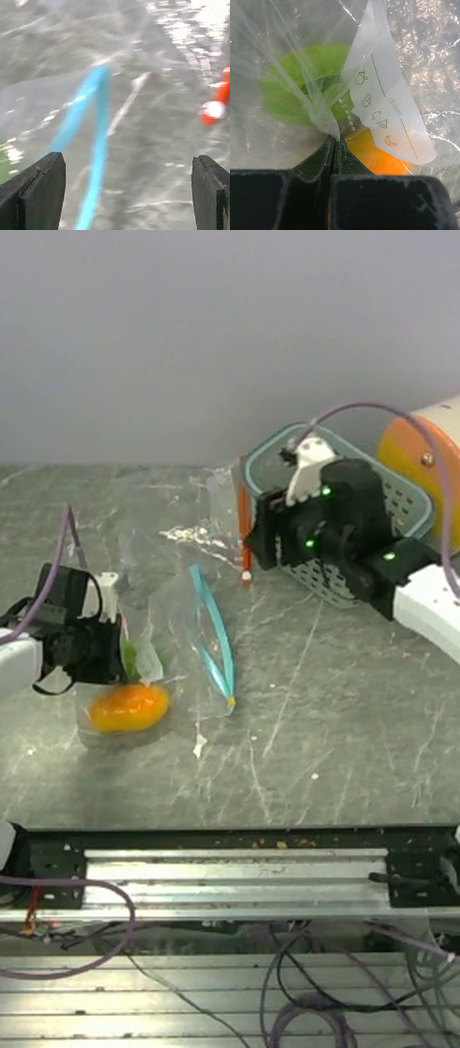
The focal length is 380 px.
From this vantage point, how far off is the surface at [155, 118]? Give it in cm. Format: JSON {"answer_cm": 38.3}
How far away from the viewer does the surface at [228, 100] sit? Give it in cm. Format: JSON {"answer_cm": 37.0}
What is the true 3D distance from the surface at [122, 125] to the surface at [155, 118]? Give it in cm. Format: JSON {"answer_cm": 3.4}
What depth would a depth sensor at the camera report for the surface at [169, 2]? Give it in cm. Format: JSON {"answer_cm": 41.2}
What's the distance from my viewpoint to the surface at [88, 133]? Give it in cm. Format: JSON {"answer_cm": 39.6}
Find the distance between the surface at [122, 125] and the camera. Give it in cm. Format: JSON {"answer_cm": 38.9}
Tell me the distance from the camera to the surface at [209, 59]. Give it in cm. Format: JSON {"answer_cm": 38.5}
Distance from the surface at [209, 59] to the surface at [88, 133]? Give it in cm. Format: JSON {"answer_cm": 14.6}
